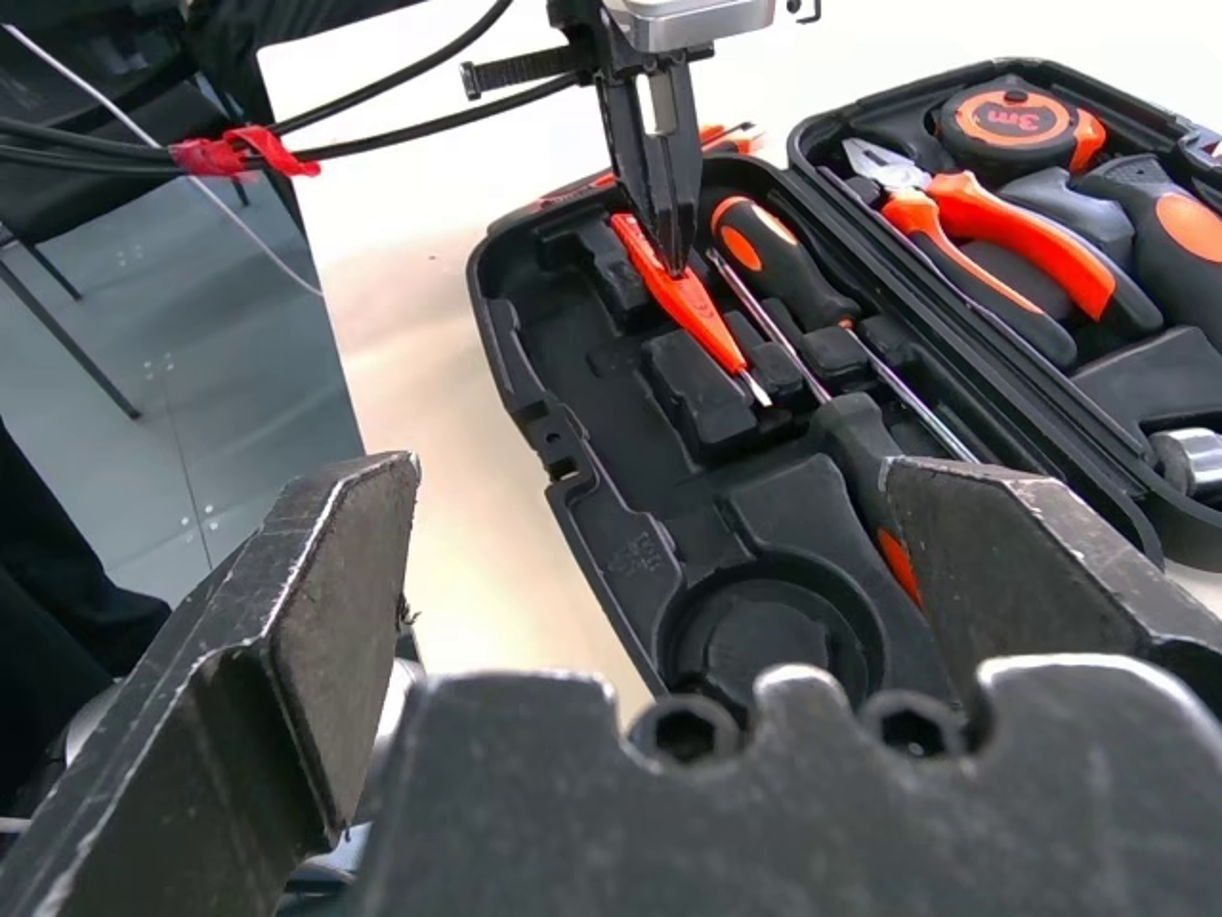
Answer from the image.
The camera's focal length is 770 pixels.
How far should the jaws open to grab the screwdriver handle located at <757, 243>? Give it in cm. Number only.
2.2
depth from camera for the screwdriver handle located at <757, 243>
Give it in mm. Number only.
284
